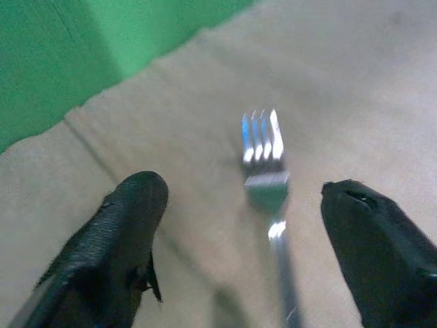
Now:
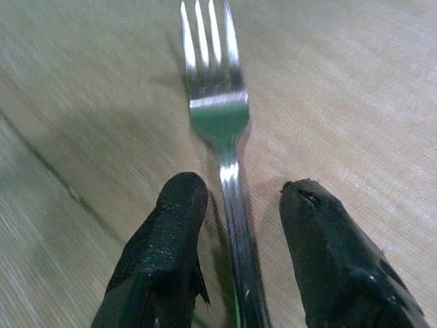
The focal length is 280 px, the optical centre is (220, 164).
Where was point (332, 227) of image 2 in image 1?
on the gripper
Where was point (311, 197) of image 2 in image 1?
on the gripper
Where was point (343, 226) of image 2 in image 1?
on the gripper
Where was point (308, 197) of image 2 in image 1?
on the gripper
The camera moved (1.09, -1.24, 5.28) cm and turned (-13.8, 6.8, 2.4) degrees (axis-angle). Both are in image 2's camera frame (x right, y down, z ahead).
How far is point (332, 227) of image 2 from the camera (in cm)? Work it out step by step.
Same point in image 1: it moves with the camera, so can't triangulate
Estimated depth ~ 7.0 cm
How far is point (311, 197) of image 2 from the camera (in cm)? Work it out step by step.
Same point in image 1: it moves with the camera, so can't triangulate
Estimated depth ~ 7.8 cm
